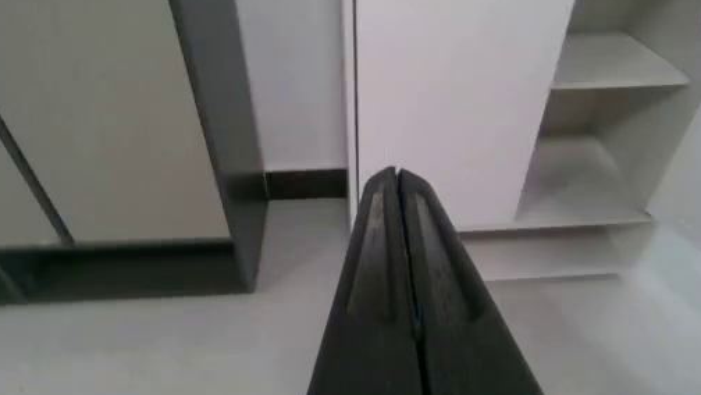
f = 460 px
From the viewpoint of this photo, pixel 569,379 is 0.61 m away.
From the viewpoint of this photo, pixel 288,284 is 0.75 m away.
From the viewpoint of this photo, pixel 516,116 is 0.55 m away.
